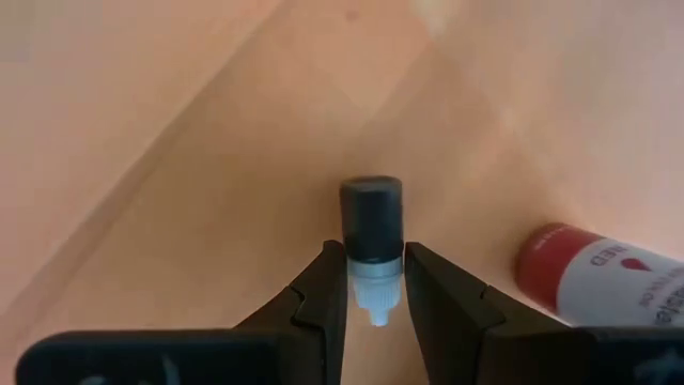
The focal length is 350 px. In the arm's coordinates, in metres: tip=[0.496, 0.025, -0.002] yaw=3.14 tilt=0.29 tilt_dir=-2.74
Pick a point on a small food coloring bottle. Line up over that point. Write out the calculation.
Small food coloring bottle: pixel (372, 241)
Going straight down, the gripper lands at: (377, 254)
Error right in the image ≈ -0.006 m
Error up in the image ≈ 0.009 m
Image right, in the arm's axes = (cos(yaw), sin(yaw)) = (cos(3.14), sin(3.14)) = (-1.000, 0.002)
Image up, in the arm's axes = (-sin(yaw), cos(yaw)) = (-0.002, -1.000)
Move = error right * image right + error up * image up = -0.006 * (-1.000, 0.002) + 0.009 * (-0.002, -1.000) = (0.006, -0.009) m
Goal = tip + move = (0.496, 0.025) + (0.006, -0.009) = (0.502, 0.016) m
Length of the move = sqrt(0.006^2 + (-0.009)^2) = 0.011 m
Lined up before moving (within 0.02 m)? 0.011 < 0.02, so yes
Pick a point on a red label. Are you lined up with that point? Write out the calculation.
Red label: pixel (599, 280)
Going straight down, the gripper lands at: (377, 254)
Error right in the image ≈ 0.062 m
Error up in the image ≈ -0.006 m
Image right, in the arm's axes = (cos(yaw), sin(yaw)) = (cos(3.14), sin(3.14)) = (-1.000, 0.002)
Image up, in the arm's axes = (-sin(yaw), cos(yaw)) = (-0.002, -1.000)
Move = error right * image right + error up * image up = 0.062 * (-1.000, 0.002) + (-0.006) * (-0.002, -1.000) = (-0.062, 0.006) m
Goal = tip + move = (0.496, 0.025) + (-0.062, 0.006) = (0.434, 0.031) m
Length of the move = sqrt((-0.062)^2 + 0.006^2) = 0.062 m
Lined up (within 0.02 m)? 0.062 >= 0.02, so no
